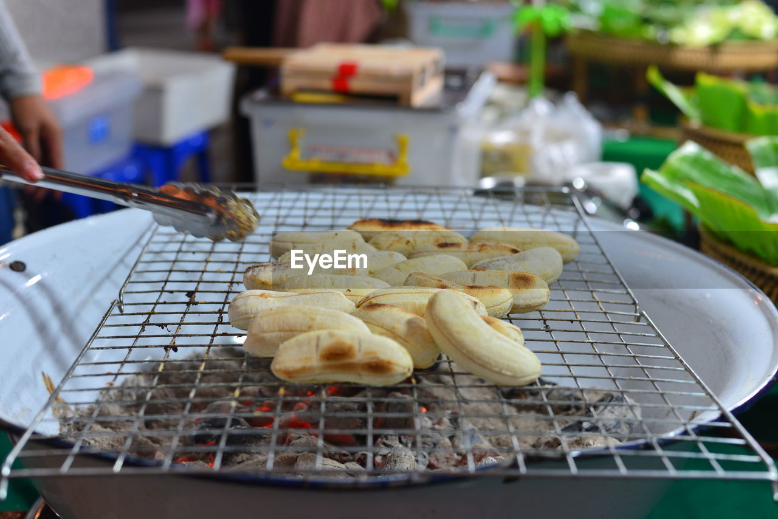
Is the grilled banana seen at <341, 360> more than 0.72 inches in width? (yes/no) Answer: Yes
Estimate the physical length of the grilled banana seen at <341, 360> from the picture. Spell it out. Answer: Four inches
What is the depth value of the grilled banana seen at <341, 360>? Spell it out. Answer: Thirty inches
